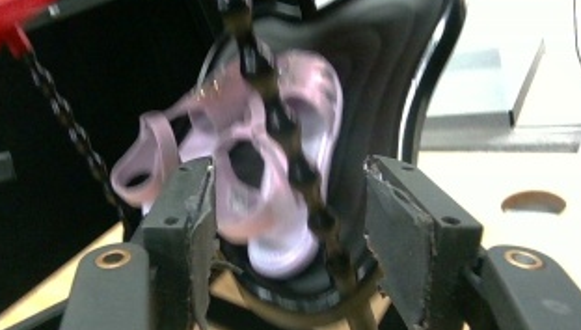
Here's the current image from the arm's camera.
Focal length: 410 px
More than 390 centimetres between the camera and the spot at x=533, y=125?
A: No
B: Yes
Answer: A
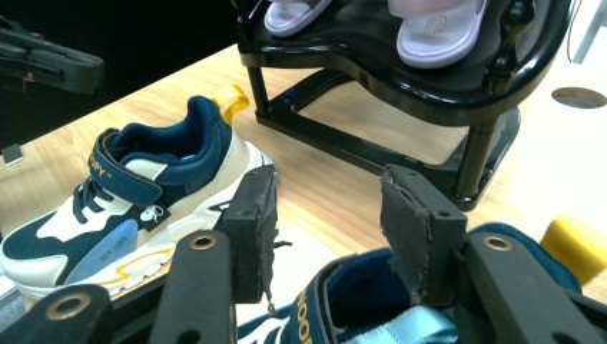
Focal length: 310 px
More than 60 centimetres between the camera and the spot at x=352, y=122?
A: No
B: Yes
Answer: A
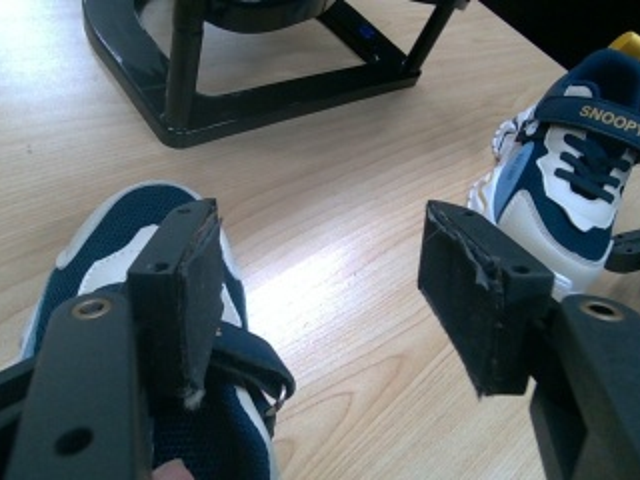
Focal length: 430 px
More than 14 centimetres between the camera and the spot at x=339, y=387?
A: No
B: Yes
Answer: B
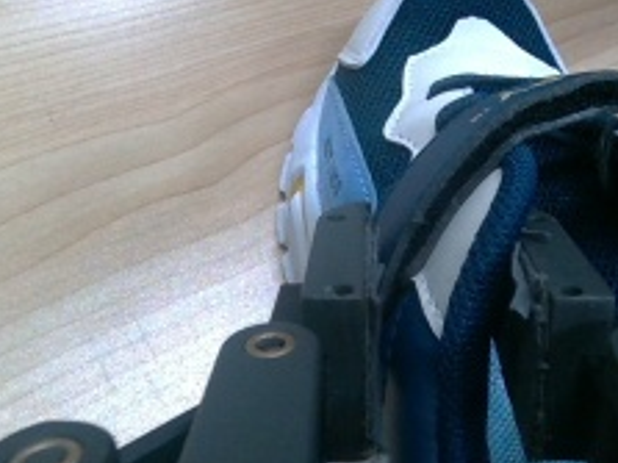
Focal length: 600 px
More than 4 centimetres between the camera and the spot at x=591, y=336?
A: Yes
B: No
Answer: A
